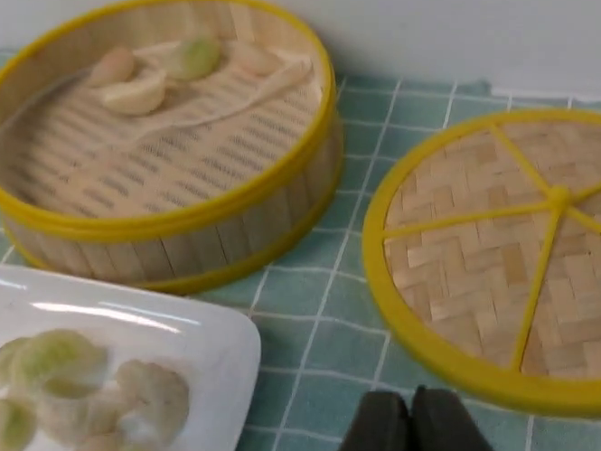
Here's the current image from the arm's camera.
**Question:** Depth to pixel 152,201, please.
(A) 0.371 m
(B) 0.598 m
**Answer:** (B)

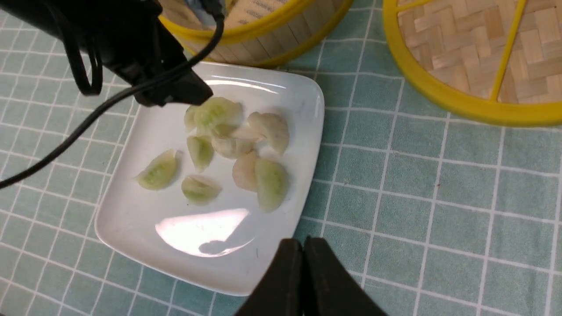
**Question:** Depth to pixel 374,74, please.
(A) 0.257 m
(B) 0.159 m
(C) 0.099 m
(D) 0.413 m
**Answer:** (D)

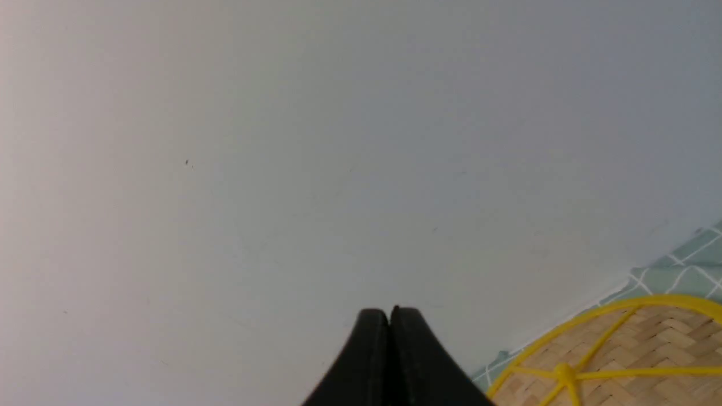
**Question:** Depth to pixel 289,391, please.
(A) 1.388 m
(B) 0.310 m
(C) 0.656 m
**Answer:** (C)

